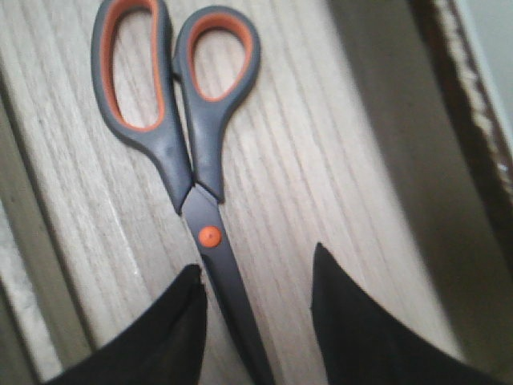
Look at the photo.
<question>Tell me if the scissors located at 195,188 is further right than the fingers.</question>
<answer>no</answer>
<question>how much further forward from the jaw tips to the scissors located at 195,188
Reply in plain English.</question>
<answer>Counting only the direction the gripper points, the scissors located at 195,188 is ahead of the jaw tips by 7.5 centimetres.</answer>
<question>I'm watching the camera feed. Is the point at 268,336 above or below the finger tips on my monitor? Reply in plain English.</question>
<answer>In the picture, the point at 268,336 is below the finger tips.</answer>
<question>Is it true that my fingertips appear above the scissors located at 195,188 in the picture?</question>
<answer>No.</answer>
